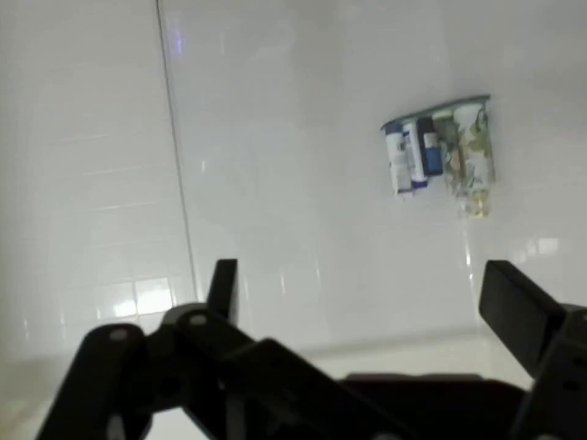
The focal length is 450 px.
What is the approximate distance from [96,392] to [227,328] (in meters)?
0.035

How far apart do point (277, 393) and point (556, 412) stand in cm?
4.8

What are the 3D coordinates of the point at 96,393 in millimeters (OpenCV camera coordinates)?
(-39, 34, 87)

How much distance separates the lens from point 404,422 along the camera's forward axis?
8.4 cm

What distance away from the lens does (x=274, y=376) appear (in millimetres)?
89

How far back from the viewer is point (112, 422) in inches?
3.33

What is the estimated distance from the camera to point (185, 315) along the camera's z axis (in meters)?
0.114

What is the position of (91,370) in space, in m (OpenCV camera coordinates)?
(-0.043, 0.032, 0.095)

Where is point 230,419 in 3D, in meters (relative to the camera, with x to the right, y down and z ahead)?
(-0.014, 0.045, 0.100)

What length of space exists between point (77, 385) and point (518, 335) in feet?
0.404

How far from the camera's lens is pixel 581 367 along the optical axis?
0.093 m

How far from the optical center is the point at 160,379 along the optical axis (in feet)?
0.365

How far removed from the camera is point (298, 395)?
0.273 feet

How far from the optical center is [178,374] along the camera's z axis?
0.113 m

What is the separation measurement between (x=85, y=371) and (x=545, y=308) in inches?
4.80

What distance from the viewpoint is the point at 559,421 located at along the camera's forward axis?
2.97 inches

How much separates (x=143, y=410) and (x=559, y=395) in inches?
3.58
